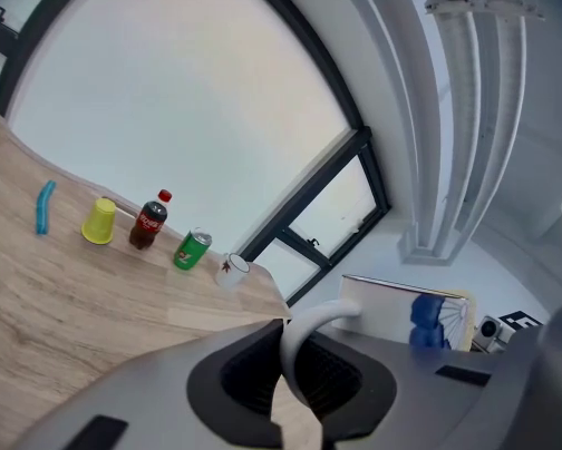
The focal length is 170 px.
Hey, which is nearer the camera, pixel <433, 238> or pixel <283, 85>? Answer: Pixel <283, 85>, by the look of it.
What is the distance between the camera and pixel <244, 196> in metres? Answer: 0.94 m.
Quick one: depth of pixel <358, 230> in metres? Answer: That's 1.58 m.
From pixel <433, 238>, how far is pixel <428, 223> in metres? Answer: Straight line: 0.36 m.
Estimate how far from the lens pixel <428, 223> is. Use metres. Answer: It's about 1.44 m away.
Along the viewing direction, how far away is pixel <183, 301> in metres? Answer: Around 0.34 m.
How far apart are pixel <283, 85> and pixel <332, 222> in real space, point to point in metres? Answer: I get 1.01 m.
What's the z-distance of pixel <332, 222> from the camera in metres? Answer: Maybe 1.35 m.
